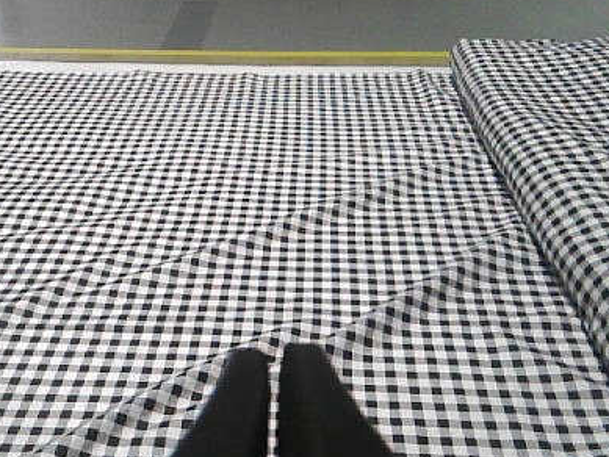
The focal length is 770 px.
- From where this photo was taken, how far away is point (158,388)?
a. 0.39 m
b. 0.73 m
c. 0.21 m
d. 1.35 m
- b
- What is the depth value of point (421,19)?
a. 3.50 m
b. 4.98 m
- a
- I'd like to know how much farther point (299,22) is than point (270,172) from where the camera is.
a. 1.10 m
b. 2.36 m
- b
